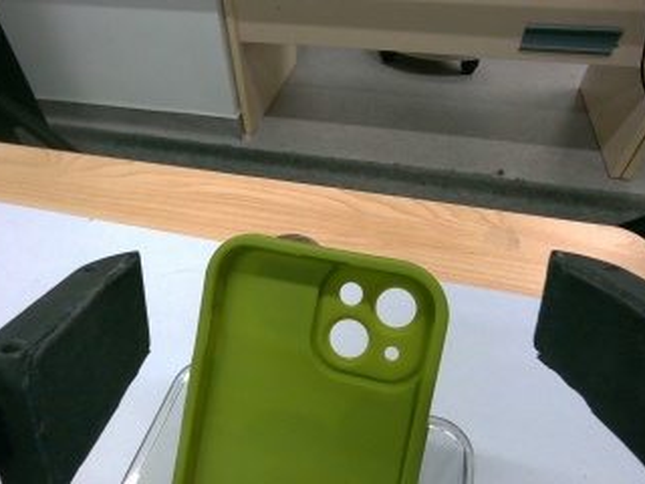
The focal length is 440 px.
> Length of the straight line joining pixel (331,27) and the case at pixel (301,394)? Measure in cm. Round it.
124 centimetres
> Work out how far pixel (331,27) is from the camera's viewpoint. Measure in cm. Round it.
121 centimetres
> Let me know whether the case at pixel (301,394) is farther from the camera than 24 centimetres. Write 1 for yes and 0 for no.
0
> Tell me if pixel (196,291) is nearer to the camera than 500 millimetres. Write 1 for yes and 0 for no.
1
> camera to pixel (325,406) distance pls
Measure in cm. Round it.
14 centimetres
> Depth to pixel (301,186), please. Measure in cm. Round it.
37 centimetres
